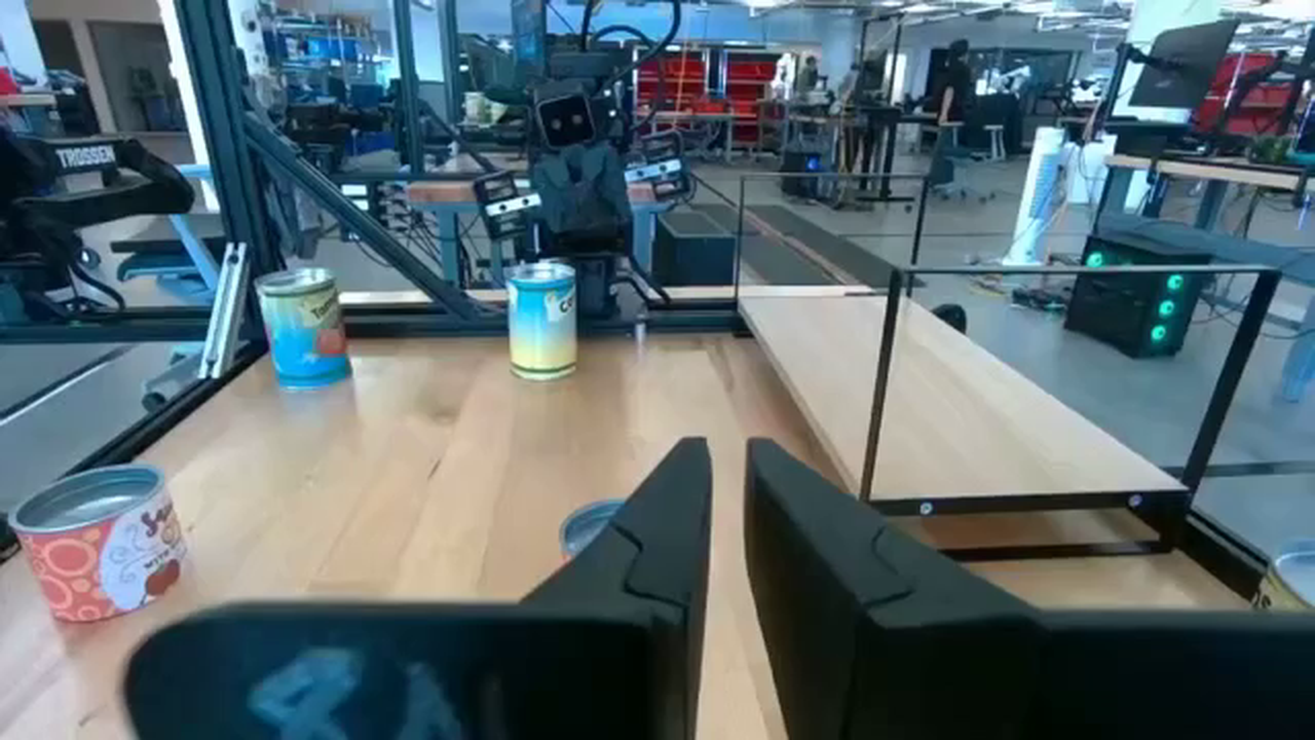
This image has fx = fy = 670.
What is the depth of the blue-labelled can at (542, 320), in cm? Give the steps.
Physical size ~ 6.1 cm
Endpoints: (511, 321), (575, 319)
Size in pixels = sqrt((575 - 511)**2 + (321 - 319)**2) = 64 px
Depth = focal length * physical size / size in pixels = 670 * 6.1 / 64 = 63.9 cm
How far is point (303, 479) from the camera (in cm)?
47.3
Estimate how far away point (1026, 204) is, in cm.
455.5
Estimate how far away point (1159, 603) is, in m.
0.360
